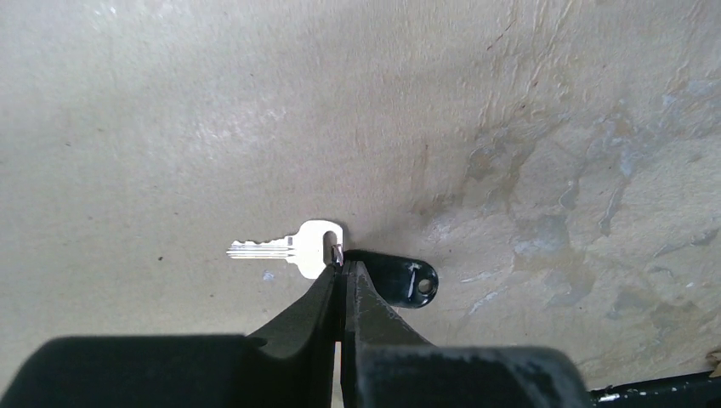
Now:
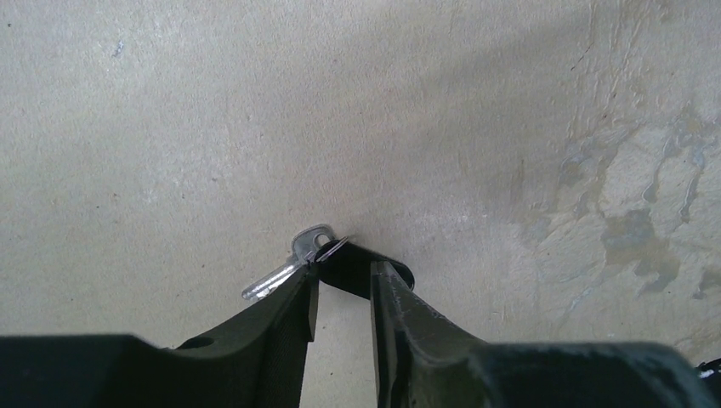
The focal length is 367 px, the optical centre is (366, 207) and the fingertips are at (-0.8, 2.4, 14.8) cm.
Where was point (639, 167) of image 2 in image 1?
[558, 168]
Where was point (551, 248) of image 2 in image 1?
[453, 245]
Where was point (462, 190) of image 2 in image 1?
[358, 171]
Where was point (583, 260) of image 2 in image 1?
[488, 262]
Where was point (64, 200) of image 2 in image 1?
out of view
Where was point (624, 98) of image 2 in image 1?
[546, 88]
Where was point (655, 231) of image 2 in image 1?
[570, 241]
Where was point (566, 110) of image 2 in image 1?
[479, 94]
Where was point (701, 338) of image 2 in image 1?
[611, 360]
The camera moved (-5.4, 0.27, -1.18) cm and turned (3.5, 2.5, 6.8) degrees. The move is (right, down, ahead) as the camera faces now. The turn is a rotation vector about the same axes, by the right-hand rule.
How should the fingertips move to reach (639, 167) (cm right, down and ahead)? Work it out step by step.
Same point in image 1: (558, 168)
Lens distortion: small
Corrected for the turn = (558, 168) rotated by (-3.5, -2.5, -6.8) degrees = (533, 170)
Parallax in x = 533 - 639 = -106 px
Pixels from centre = 533 - 366 = 167 px
Depth = (focal length * move right - pixels from centre * move ahead) / parallax = (367 * (-5.4) - 167 * (-1.18)) / (-106) = (-1981.8 - (-197.06)) / (-106) = -1784.74 / (-106) = 16.8 cm
Right of the camera: about 12.7 cm
Down from the camera: about -1.9 cm
From the fingertips = (right, down, depth) - fingertips = (12.7, -1.9, 16.8) - (-0.8, 2.4, 14.8) = (13.5, -4.3, 2.0) cm
Would closing now pinch that exact spot? no
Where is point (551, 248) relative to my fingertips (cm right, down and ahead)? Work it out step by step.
Same point in image 1: (453, 245)
Lens distortion: small
Corrected for the turn = (453, 245) rotated by (-3.5, -2.5, -6.8) degrees = (442, 258)
Parallax in x = 442 - 551 = -109 px
Pixels from centre = 442 - 366 = 76 px
Depth = (focal length * move right - pixels from centre * move ahead) / parallax = (367 * (-5.4) - 76 * (-1.18)) / (-109) = (-1981.8 - (-89.68)) / (-109) = -1892.12 / (-109) = 17.4 cm
Right of the camera = (x - centre x) * depth / focal length = (551 - 366) * 17.4 / 367 = 8.8 cm
Down from the camera = (y - centre y) * depth / focal length = (248 - 207) * 17.4 / 367 = 1.9 cm
From the fingertips = (right, down, depth) - fingertips = (8.8, 1.9, 17.4) - (-0.8, 2.4, 14.8) = (9.6, -0.5, 2.6) cm
Would closing now pinch that exact spot? no
